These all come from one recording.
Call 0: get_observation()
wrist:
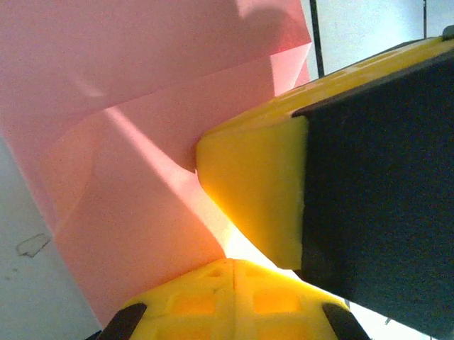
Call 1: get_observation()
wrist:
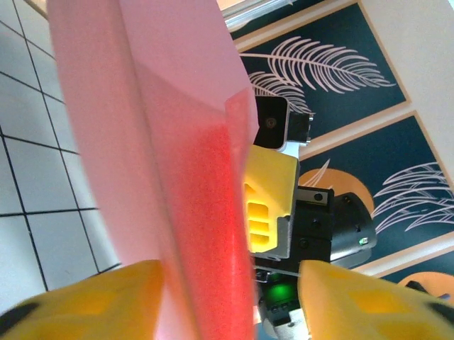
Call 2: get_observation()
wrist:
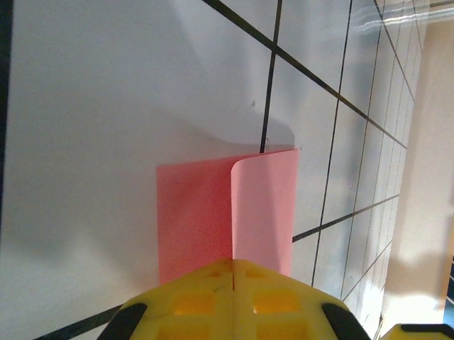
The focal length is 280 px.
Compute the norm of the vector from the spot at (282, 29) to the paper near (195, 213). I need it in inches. 3.8
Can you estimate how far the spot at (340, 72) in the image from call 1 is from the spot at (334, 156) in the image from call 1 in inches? 9.1
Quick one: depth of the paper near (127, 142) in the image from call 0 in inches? 2.8
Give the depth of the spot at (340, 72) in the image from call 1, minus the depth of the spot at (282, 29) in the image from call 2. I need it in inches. 24.7
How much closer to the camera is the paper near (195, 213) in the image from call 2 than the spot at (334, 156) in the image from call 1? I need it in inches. 25.2
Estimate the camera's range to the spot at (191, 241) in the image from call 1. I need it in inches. 3.7
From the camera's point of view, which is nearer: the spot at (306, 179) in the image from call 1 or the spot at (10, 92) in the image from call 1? spot at (10, 92) in the image from call 1
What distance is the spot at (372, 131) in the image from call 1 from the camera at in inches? 29.0
